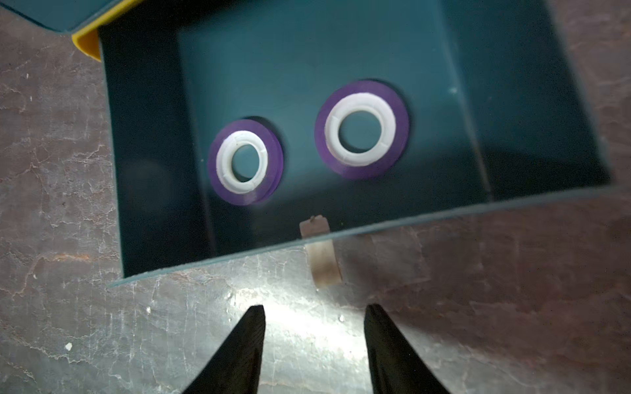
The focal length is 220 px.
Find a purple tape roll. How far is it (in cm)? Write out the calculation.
Location: (369, 96)
Endpoints: (322, 105), (401, 153)
Size in the image = √((401 - 322)² + (153 - 105)²) = 92 px
Actual size ≈ 5.5 cm
Depth = focal length · actual size / size in the image = 220 · 5.5 / 92 = 13.2 cm
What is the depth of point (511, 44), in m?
0.081
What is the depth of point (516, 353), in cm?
11.0
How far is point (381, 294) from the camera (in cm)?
13.0
